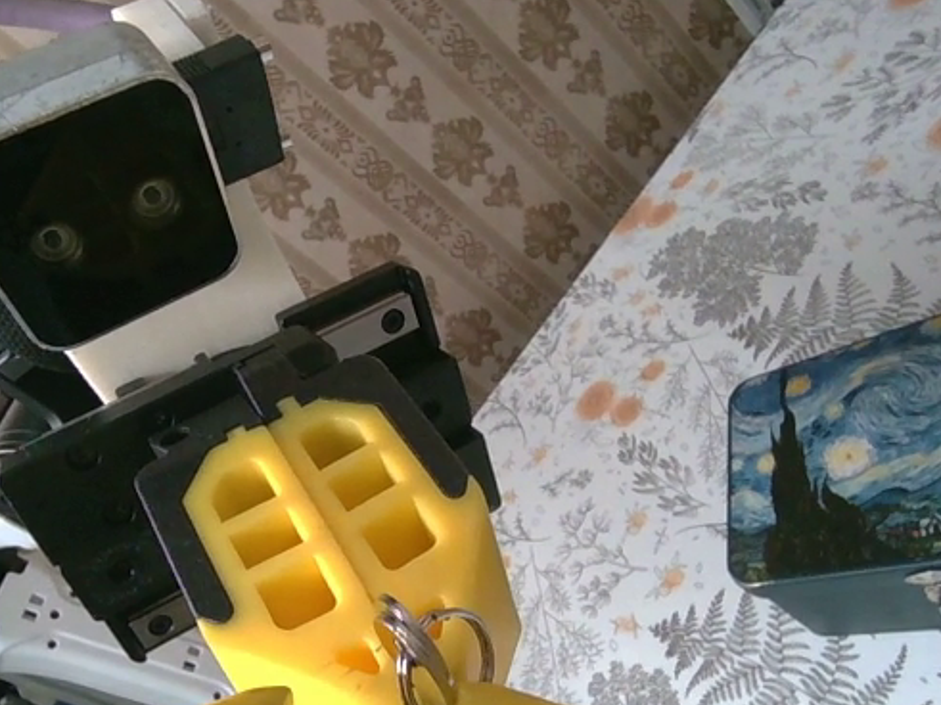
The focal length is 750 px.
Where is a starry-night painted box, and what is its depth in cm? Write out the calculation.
Position in the image: (849, 439)
Edge pixels: (849, 347), (849, 633)
Size in the image = 633 - 347 = 286 px
Actual size ≈ 14.6 cm
Distance = focal length × actual size / size in the image = 750 × 14.6 / 286 = 38.3 cm
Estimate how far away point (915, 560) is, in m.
0.31
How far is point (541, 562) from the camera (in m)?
0.59
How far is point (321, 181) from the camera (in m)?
0.73
